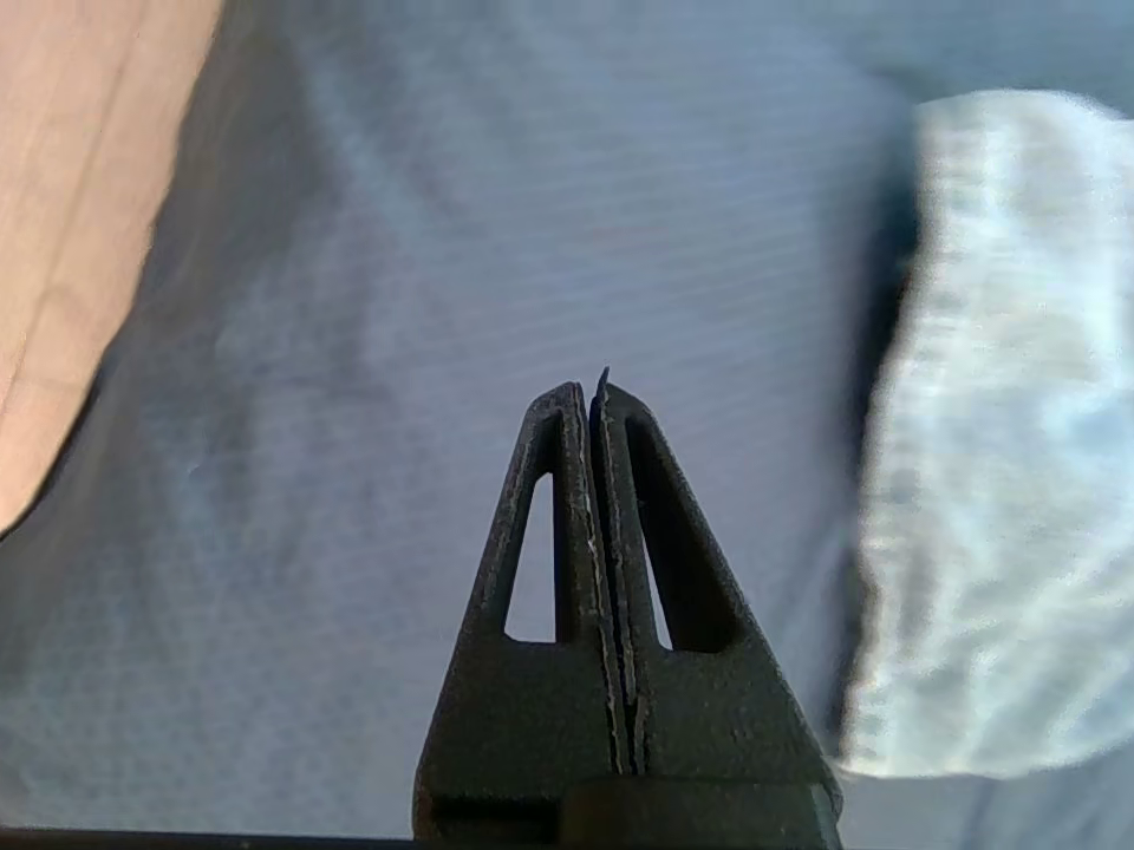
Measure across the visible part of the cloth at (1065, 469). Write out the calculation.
True span ≈ 29.2 cm
Opposite edges: (1045, 767), (1091, 103)
Span in the image = √((1091 - 1045)² + (767 - 103)²) = 666 px
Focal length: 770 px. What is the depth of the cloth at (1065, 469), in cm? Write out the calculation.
Depth = focal length · true span / span in the image = 770 · 29.2 / 666 = 33.8 cm
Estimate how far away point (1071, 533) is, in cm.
31.6
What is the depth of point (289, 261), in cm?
22.9
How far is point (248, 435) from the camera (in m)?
0.229
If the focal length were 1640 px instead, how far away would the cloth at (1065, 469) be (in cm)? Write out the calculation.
Depth = focal length · true span / span in the image = 1640 · 29.2 / 666 = 71.9 cm
